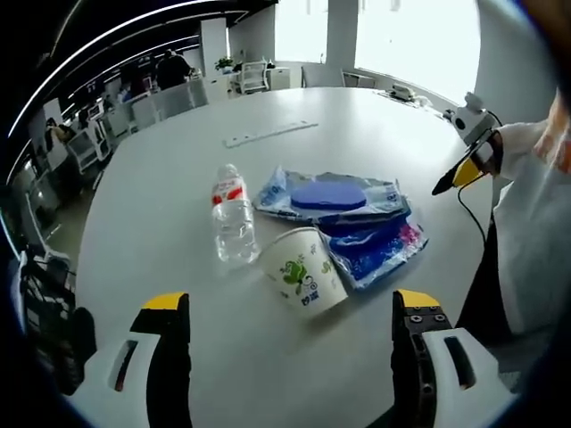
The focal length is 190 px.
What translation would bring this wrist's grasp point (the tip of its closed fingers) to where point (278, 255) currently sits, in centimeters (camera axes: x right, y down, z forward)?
(-0.9, -0.9, 5.0)

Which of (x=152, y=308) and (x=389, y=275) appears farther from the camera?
(x=389, y=275)

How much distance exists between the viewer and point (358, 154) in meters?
0.42

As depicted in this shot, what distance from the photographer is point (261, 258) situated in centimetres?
18.3

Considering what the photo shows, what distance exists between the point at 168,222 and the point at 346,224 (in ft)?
0.93

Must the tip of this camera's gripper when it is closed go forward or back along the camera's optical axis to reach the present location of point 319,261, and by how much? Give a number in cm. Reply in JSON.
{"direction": "forward", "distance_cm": 4.9}

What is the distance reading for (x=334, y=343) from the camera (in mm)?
162

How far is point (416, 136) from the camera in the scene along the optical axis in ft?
1.85

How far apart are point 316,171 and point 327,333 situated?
0.948 feet

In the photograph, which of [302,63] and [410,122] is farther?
[302,63]

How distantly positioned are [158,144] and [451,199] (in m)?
0.88

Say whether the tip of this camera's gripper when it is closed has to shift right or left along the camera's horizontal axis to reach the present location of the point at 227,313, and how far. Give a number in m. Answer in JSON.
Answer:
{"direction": "left", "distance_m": 0.069}

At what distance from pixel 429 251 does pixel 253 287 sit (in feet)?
0.88

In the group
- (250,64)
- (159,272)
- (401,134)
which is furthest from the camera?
(250,64)

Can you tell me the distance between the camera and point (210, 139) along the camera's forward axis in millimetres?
485

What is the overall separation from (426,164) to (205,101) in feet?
3.61

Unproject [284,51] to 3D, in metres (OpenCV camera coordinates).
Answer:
(-0.152, -3.535, 3.036)

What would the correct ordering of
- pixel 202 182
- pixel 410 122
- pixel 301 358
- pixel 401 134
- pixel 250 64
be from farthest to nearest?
1. pixel 250 64
2. pixel 410 122
3. pixel 401 134
4. pixel 202 182
5. pixel 301 358

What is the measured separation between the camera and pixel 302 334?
17.0cm

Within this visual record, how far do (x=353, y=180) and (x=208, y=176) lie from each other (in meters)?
0.28

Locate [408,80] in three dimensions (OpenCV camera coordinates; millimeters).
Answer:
(1499, -1674, 1617)

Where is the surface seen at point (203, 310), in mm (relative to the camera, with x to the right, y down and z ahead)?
(-103, 117, 183)

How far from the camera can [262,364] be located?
14.6cm

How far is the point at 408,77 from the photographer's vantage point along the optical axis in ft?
5.20

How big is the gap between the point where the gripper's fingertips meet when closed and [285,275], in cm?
4.3

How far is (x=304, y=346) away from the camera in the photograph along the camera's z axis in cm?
16.1
